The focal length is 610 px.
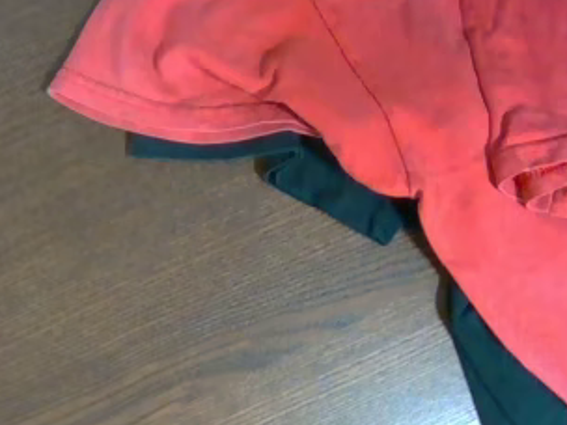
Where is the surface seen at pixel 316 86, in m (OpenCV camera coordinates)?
(0.015, -0.066, 0.336)

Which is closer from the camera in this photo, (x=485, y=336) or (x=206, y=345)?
(x=206, y=345)

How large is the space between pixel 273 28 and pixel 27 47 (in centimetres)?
14.0

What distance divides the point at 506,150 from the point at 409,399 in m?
0.143

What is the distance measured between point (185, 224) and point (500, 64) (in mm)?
193

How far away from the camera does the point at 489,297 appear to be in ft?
1.140

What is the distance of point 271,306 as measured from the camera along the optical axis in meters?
0.334

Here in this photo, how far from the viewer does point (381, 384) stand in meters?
0.338

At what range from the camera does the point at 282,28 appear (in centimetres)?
34.8

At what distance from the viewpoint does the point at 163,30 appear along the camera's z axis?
13.33 inches

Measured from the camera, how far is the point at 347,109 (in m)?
0.335

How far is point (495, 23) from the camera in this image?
1.210 feet

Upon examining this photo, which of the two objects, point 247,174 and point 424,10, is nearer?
point 247,174

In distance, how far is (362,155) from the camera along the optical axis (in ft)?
1.094

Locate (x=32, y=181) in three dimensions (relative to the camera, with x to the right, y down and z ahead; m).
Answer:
(-0.139, -0.018, 0.320)

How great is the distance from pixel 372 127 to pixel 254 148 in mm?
62

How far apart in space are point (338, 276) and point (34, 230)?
0.170m

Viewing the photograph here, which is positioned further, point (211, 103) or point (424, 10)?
point (424, 10)

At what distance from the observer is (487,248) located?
34.9cm

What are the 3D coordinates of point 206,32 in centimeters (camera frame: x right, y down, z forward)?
(-4.4, -10.0, 34.0)

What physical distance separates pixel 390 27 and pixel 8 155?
22.4 cm
